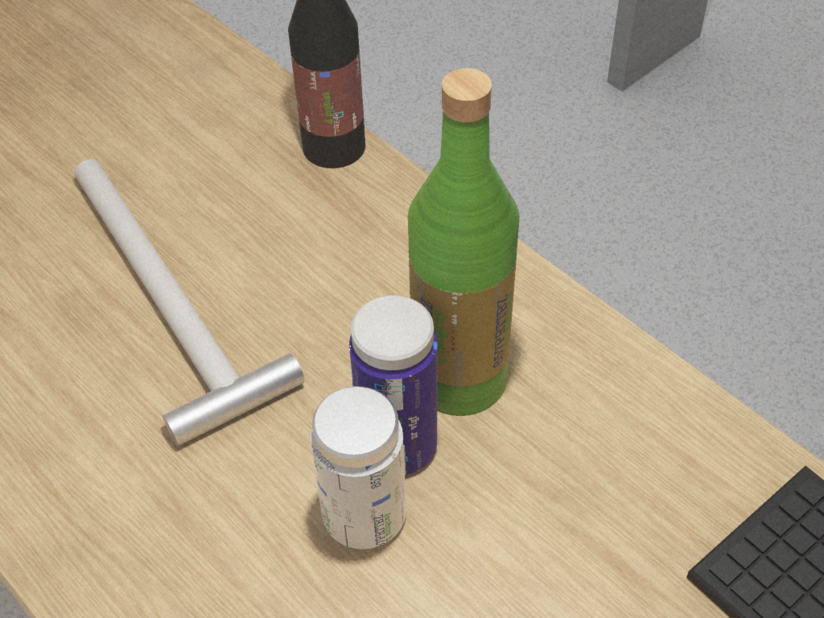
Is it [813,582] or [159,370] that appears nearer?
[813,582]

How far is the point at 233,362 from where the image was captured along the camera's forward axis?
95.0 cm

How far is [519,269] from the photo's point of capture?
100.7cm

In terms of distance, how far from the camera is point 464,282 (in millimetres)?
788

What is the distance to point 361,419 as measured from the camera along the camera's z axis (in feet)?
2.499

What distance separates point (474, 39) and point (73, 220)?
1.420m

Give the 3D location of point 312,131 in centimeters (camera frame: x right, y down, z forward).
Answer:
(-9.0, -16.1, 106.0)

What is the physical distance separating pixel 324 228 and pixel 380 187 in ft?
0.228

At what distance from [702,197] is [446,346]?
130.8cm

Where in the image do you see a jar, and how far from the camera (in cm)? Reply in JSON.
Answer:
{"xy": [359, 467], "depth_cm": 75.4}

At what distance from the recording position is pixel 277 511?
0.863 m

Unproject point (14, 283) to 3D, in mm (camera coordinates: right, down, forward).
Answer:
(-343, -22, 1007)

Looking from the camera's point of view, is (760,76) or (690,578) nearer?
(690,578)

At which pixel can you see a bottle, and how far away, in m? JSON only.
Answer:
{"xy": [466, 252], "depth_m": 0.767}

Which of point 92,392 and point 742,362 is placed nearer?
point 92,392

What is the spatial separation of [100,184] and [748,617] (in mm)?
652

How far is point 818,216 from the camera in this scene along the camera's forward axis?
6.590ft

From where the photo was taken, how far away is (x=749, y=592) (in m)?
0.798

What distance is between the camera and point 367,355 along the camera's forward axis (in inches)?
30.29
